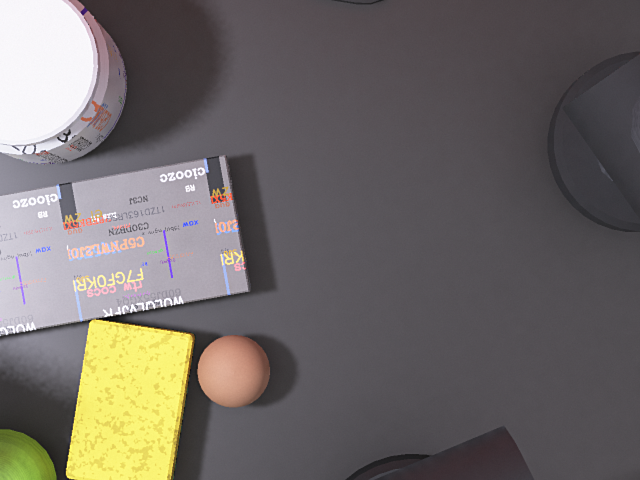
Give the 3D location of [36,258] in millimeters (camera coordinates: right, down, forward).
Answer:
(-155, 10, 970)

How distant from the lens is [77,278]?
0.970 meters

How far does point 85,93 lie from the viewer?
0.889 meters

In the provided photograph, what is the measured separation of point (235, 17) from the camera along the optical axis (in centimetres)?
99.9

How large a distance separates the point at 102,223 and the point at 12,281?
0.192ft

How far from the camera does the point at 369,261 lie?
3.269 ft

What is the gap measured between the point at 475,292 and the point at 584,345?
0.223 feet

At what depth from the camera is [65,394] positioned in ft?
3.264

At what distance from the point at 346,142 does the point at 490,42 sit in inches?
3.88

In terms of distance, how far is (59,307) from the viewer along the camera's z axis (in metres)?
0.970

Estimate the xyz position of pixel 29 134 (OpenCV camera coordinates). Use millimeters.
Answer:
(-145, -53, 889)

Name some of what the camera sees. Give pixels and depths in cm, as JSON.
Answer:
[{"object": "sponge", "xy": [130, 402], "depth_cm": 96.6}]

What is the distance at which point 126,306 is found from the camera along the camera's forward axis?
97.0 cm

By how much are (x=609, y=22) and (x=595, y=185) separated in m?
0.101

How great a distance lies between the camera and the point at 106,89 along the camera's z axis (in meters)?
0.910
